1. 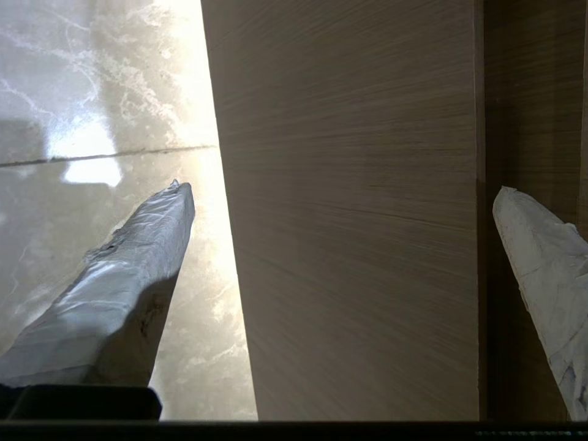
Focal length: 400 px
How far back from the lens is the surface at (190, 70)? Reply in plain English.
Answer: The photo places the surface at (190, 70) at a depth of 0.538 meters.
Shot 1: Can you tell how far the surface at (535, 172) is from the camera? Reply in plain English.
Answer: The camera is separated from the surface at (535, 172) by 0.121 meters.
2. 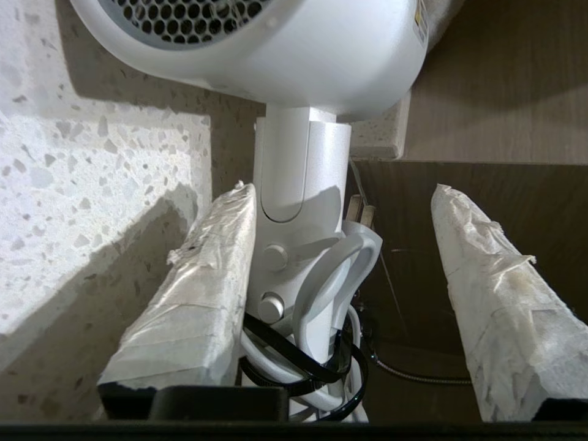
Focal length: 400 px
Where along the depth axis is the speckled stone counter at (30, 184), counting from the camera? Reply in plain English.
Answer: The camera depth at the speckled stone counter at (30, 184) is 0.091 meters.
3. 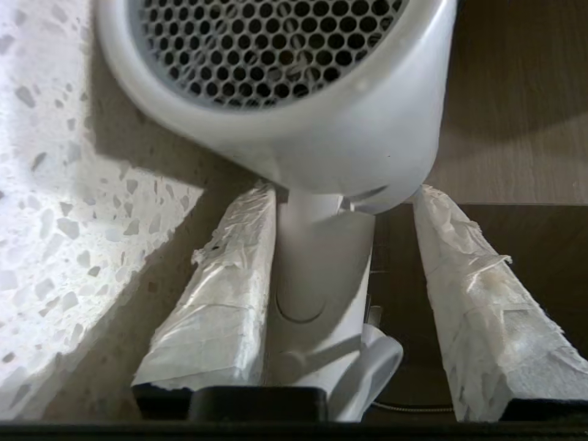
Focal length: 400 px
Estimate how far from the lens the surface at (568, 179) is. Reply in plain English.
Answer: The camera sees the surface at (568, 179) at a depth of 0.213 meters.
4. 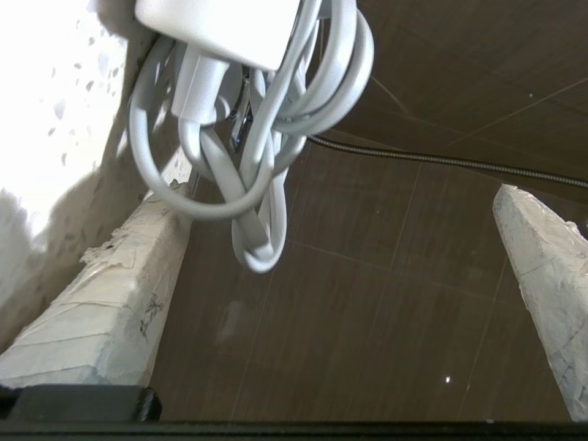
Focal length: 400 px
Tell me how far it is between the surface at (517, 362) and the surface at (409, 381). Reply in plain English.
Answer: In the real scene, the surface at (517, 362) and the surface at (409, 381) are separated by 0.296 meters, point to point.
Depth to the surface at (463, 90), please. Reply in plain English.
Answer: The camera is separated from the surface at (463, 90) by 0.531 meters.
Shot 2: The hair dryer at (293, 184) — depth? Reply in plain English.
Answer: The estimated depth of the hair dryer at (293, 184) from the camera is 0.140 meters.
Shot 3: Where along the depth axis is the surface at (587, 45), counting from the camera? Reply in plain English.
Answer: The photo places the surface at (587, 45) at a depth of 0.235 meters.
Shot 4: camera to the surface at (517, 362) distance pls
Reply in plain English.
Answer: The z-distance from the camera to the surface at (517, 362) is 1.022 meters.
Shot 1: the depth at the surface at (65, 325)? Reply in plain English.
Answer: By my estimate, the surface at (65, 325) is 0.075 meters from the camera.
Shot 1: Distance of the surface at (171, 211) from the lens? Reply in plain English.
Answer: The camera is separated from the surface at (171, 211) by 0.113 meters.
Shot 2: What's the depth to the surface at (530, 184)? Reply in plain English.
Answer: Measured from the camera, the surface at (530, 184) is 0.295 meters away.
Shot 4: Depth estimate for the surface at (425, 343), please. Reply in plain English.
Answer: From where the picture was taken, the surface at (425, 343) is about 1.027 meters away.
